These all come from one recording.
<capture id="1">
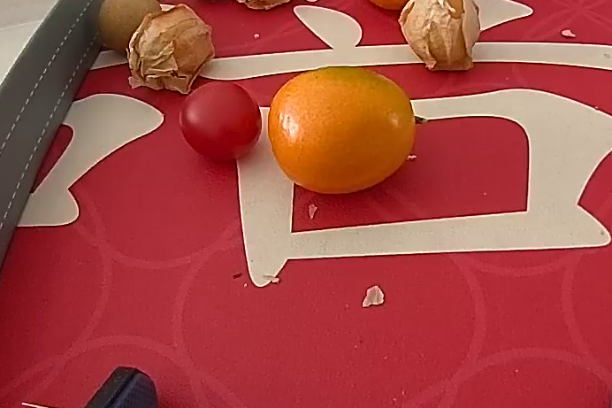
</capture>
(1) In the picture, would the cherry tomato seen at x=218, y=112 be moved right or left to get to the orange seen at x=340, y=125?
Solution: right
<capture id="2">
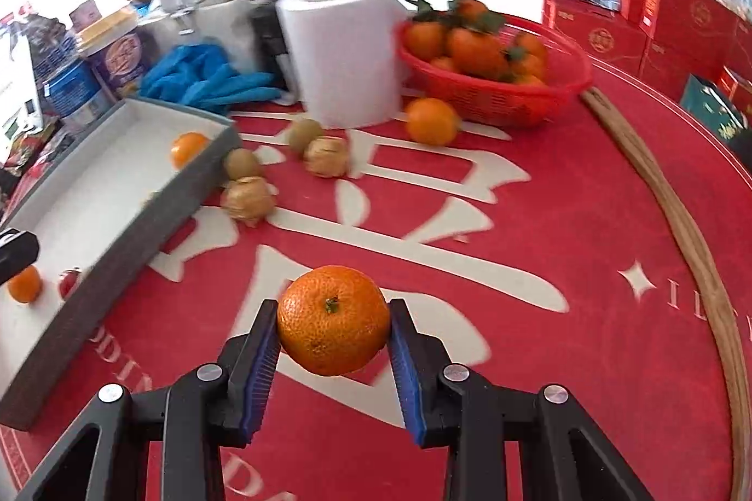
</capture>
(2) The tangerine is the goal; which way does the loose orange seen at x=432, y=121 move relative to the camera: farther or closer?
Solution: closer
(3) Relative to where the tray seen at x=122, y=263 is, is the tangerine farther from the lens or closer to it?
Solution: closer
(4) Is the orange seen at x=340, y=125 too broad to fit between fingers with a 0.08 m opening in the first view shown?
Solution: no
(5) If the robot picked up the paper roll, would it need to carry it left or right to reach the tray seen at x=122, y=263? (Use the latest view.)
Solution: left
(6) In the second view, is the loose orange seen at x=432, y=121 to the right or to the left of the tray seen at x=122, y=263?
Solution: right
